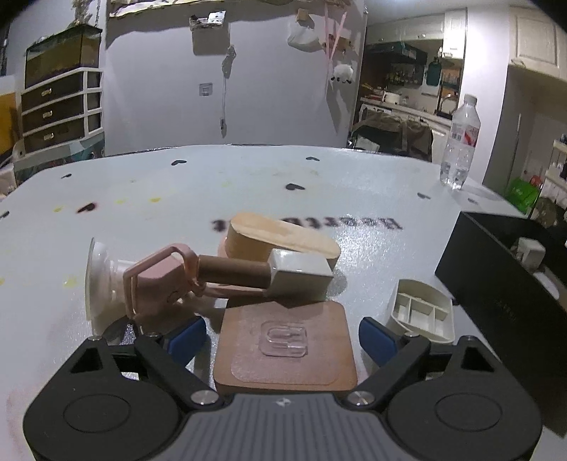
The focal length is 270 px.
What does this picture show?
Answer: It shows black gripper fingers close to a group of brown, tan and white objects on a white table in a cluttered room.
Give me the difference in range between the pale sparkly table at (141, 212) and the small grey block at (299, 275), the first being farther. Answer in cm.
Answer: 11.2cm
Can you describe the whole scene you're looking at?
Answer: A white tabletop with some dark marks on it holds a cluster of brown, tan and white objects, with the black gripper fingers in front of them. A black box sits at the right, and a clear bottle stands near the far edge of the table. Behind the table are a pale partition, a stack of drawers on the left and a cluttered area with shelves or cabinets on the right.
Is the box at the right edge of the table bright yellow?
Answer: No, it's black.
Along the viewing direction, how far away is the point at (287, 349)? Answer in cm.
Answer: 13.5cm
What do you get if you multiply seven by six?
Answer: Seven multiplied by six is 42.
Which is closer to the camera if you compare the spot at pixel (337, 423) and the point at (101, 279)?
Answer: the spot at pixel (337, 423)
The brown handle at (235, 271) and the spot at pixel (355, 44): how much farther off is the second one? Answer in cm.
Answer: 70.2cm
